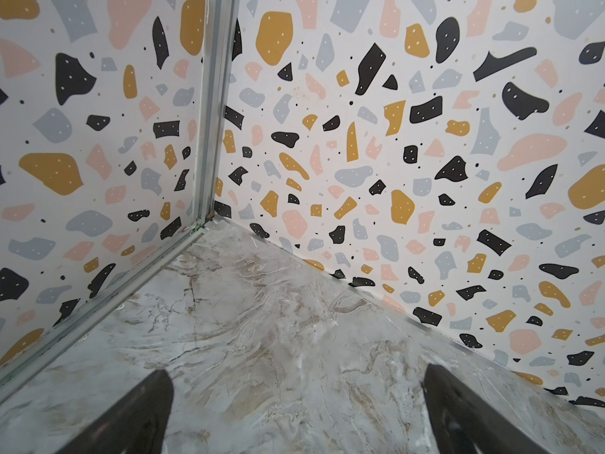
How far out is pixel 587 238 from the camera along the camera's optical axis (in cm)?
39.0

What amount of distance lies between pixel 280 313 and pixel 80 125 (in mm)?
351

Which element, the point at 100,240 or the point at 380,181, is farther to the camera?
the point at 380,181

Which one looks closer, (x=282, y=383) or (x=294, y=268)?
(x=282, y=383)

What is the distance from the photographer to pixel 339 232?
514 mm

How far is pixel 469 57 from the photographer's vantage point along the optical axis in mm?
339

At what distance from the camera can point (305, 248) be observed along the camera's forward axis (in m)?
0.558

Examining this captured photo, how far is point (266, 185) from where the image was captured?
51.4 centimetres

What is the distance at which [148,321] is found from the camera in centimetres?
34.7

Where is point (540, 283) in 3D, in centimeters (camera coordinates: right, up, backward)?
(40.8, -9.1, -44.0)

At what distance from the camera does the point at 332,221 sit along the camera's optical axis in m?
0.507

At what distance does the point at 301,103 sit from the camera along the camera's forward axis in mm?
424

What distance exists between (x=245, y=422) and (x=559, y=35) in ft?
1.839

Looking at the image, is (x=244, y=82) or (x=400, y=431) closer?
(x=400, y=431)

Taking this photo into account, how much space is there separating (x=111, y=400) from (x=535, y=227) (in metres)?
0.618

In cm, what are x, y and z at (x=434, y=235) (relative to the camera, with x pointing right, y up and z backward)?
(23.5, -1.6, -45.9)

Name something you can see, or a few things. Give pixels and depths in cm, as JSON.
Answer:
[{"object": "bare marble table", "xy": [275, 314], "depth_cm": 42.1}]

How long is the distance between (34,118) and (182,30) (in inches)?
8.21
